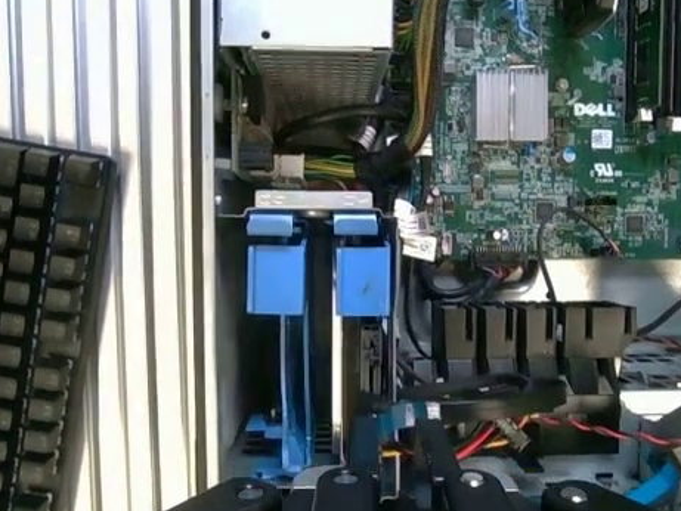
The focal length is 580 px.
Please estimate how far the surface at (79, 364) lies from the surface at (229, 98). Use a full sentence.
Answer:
The distance from the surface at (79, 364) to the surface at (229, 98) is 22.2 cm.
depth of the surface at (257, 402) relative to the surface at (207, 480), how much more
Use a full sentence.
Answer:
The depth of the surface at (257, 402) minus the depth of the surface at (207, 480) comes out to 7.1 cm.
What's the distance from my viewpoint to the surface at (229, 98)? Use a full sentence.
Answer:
By my estimate, the surface at (229, 98) is 23.7 cm from the camera.
